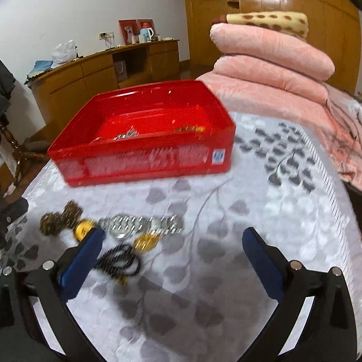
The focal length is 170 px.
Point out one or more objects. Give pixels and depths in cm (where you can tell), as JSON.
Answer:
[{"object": "red plastic box", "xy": [144, 164], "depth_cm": 20.0}, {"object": "brown bead bracelet", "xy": [60, 218]}, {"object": "black cord", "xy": [119, 263]}, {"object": "silver watch band", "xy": [141, 224]}]

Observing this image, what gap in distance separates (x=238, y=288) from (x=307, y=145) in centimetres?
29.2

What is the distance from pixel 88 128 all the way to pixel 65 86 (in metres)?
1.278

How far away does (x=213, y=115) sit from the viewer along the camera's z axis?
11.08 inches

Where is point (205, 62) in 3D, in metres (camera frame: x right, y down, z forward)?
(0.576, -2.574, 3.075)

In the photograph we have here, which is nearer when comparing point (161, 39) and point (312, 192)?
point (312, 192)

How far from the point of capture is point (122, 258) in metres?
0.147

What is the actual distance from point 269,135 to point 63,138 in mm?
356

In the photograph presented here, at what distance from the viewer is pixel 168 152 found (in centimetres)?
19.1

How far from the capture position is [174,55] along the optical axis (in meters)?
2.107

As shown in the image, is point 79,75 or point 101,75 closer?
point 79,75

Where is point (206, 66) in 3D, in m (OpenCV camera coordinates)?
(0.558, -2.326, 2.903)

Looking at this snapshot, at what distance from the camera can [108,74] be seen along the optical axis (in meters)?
1.364

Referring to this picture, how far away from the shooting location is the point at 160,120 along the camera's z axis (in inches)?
13.24

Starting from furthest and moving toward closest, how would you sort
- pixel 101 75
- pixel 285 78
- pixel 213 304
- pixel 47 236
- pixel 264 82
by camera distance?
pixel 101 75, pixel 264 82, pixel 285 78, pixel 47 236, pixel 213 304

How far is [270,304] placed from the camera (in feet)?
0.363

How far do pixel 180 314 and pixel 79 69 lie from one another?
1.702 m

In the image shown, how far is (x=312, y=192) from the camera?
0.191m
